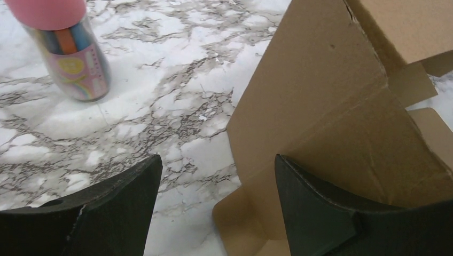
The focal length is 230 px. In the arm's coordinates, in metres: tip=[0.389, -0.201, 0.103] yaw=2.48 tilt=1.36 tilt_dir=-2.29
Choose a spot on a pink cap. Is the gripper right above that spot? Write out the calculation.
Pink cap: pixel (43, 14)
Spot straight below the gripper: (200, 190)
Gap right in the picture ~ -0.114 m
Gap up in the picture ~ 0.075 m
Picture right, in the arm's axes = (cos(yaw), sin(yaw)) = (cos(2.48), sin(2.48)) = (-0.789, 0.614)
Picture up, in the arm's axes = (-sin(yaw), cos(yaw)) = (-0.614, -0.789)
Move = gap right * picture right + gap up * picture up = -0.114 * (-0.789, 0.614) + 0.075 * (-0.614, -0.789) = (0.044, -0.129) m
New position = tip + move = (0.389, -0.201) + (0.044, -0.129) = (0.433, -0.330) m
Length of the move = sqrt(0.044**2 + (-0.129)**2) = 0.136 m
Lined up (within 0.02 m)? 0.136 >= 0.02, so no
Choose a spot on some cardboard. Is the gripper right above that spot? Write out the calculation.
Cardboard: pixel (354, 50)
Spot straight below the gripper: (200, 190)
Gap right in the picture ~ 0.036 m
Gap up in the picture ~ 0.015 m
Picture right, in the arm's axes = (cos(yaw), sin(yaw)) = (cos(2.48), sin(2.48)) = (-0.789, 0.614)
Picture up, in the arm's axes = (-sin(yaw), cos(yaw)) = (-0.614, -0.789)
Move = gap right * picture right + gap up * picture up = 0.036 * (-0.789, 0.614) + 0.015 * (-0.614, -0.789) = (-0.038, 0.010) m
New position = tip + move = (0.389, -0.201) + (-0.038, 0.010) = (0.351, -0.191) m
Length of the move = sqrt((-0.038)**2 + 0.010**2) = 0.039 m
Lined up (within 0.02 m)? 0.039 >= 0.02, so no
